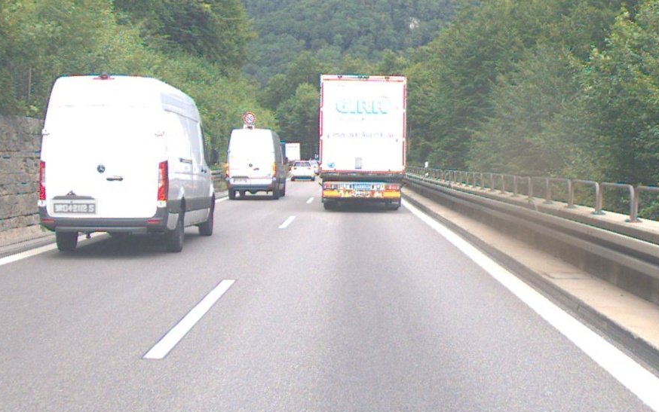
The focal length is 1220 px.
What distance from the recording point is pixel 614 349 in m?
10.0

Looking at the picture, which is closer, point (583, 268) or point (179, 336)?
point (179, 336)

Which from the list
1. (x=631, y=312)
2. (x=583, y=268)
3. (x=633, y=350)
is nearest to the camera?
(x=633, y=350)

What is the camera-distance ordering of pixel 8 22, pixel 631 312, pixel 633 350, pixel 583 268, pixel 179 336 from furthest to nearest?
1. pixel 8 22
2. pixel 583 268
3. pixel 631 312
4. pixel 179 336
5. pixel 633 350

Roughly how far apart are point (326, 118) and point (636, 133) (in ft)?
29.1

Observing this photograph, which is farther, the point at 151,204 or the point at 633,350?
the point at 151,204

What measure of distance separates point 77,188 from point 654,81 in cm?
1589

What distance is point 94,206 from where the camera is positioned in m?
17.2

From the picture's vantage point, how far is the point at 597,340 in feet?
34.4

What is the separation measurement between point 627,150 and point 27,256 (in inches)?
769

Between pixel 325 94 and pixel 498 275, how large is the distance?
1926 cm

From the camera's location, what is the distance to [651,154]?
30071mm

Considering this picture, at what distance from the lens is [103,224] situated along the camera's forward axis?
17.3 meters

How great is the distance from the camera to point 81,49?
97.9ft

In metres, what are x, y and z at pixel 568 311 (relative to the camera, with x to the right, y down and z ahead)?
(2.47, 1.04, 12.52)

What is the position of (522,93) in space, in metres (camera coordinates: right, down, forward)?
(9.78, -5.43, 61.28)

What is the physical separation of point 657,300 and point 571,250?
4.91 metres

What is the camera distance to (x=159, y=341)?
10.3 m

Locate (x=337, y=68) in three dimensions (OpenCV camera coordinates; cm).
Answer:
(24, -381, 3527)

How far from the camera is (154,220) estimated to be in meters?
17.4

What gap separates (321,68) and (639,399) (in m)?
27.7

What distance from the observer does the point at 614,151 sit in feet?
117
